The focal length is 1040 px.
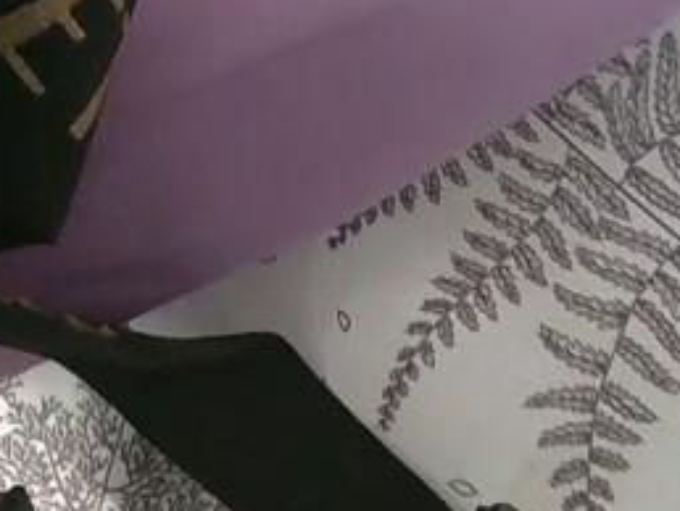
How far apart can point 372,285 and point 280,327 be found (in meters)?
0.015

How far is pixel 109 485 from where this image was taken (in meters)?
0.160

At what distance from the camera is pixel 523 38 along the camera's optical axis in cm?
12.4

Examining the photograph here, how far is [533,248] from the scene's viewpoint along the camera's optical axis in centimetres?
15.2

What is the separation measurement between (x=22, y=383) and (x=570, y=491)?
0.086 m

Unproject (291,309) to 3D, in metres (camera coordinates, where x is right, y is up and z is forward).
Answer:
(-0.007, -0.008, 0.155)

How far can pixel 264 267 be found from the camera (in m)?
0.155

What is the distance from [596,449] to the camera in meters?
0.153

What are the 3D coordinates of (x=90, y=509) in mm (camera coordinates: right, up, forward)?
(-40, -41, 160)

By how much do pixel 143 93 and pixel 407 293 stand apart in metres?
0.053

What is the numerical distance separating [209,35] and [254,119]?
0.035 ft

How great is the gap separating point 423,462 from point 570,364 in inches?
1.02

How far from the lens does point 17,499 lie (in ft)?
0.455

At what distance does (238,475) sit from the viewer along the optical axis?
0.156m

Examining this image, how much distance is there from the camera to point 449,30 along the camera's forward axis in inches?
4.79

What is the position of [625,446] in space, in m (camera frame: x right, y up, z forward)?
(0.042, -0.028, 0.153)

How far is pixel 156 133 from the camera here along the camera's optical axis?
0.121 metres
